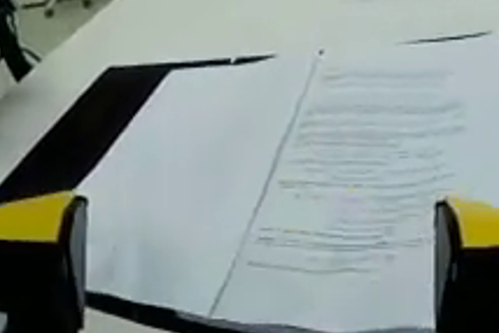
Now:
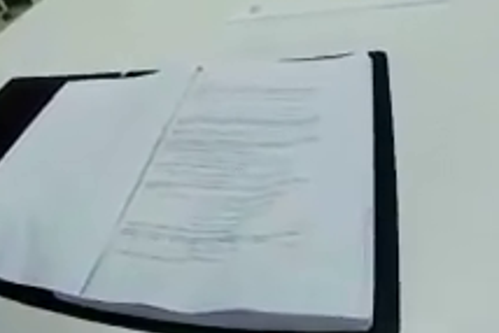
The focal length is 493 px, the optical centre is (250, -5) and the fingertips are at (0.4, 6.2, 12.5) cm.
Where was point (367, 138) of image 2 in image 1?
out of view
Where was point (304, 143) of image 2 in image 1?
[449, 133]
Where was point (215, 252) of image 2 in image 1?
[368, 261]
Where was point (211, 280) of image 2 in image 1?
[365, 294]
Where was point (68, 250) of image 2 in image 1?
[192, 262]
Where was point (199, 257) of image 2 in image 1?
[349, 267]
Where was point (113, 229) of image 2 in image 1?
[244, 236]
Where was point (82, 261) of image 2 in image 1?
[210, 275]
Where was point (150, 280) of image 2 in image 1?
[293, 296]
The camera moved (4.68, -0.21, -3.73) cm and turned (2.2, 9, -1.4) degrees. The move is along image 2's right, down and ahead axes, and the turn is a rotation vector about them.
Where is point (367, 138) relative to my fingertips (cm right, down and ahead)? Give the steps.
In image 1: out of view, so can't triangulate
Depth ~ 36.8 cm
Right of the camera ~ 9.1 cm
Down from the camera ~ 11.2 cm
From the fingertips = (right, down, depth) - fingertips = (9.1, 11.2, 36.8) - (0.4, 6.2, 12.5) = (8.7, 5.0, 24.3) cm
Between the fingers? no
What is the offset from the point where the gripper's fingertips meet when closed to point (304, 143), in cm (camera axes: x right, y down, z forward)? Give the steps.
In image 1: (449, 133)
Lens distortion: too large to triangulate
Depth ~ 37.8 cm
Right of the camera ~ 4.3 cm
Down from the camera ~ 11.7 cm
From the fingertips = (right, down, depth) - fingertips = (4.3, 11.7, 37.8) - (0.4, 6.2, 12.5) = (3.9, 5.5, 25.3) cm
Between the fingers? no
